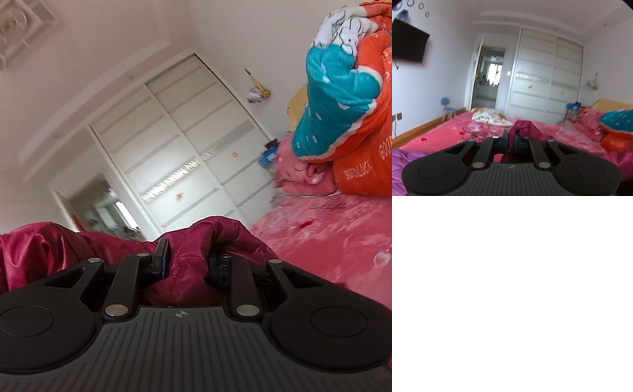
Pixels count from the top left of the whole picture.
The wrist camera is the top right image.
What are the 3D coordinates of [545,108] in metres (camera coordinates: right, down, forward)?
(0.654, 0.048, 2.186)

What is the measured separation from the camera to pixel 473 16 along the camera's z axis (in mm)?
1740

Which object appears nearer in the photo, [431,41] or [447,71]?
[431,41]

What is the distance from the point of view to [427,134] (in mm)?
533

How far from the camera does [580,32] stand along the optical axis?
1.660 metres

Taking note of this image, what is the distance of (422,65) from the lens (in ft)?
3.523

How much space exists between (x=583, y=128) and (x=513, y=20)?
229.4 centimetres

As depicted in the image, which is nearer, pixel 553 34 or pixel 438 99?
pixel 438 99

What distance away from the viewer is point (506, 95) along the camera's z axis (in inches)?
90.41

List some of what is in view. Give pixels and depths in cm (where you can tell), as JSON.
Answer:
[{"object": "dark red puffer jacket", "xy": [524, 128]}, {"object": "bed", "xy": [441, 135], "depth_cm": 57.2}, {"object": "purple garment", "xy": [401, 159]}, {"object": "white sliding wardrobe", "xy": [547, 81], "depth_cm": 212.1}, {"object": "open doorway", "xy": [490, 80], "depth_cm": 278.3}, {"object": "floral pillow", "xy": [490, 117], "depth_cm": 93.7}]

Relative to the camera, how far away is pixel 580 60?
202.9cm

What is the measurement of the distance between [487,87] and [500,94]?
0.659 m

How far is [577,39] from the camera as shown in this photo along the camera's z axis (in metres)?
1.855

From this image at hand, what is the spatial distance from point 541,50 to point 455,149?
2.363 meters

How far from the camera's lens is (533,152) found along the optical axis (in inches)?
2.93

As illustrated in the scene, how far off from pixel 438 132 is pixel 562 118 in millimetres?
2211

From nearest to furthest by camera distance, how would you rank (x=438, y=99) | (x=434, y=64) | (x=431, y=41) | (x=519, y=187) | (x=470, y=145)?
(x=519, y=187) < (x=470, y=145) < (x=431, y=41) < (x=434, y=64) < (x=438, y=99)

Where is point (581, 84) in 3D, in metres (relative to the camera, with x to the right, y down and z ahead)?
(1.485, -0.459, 2.047)
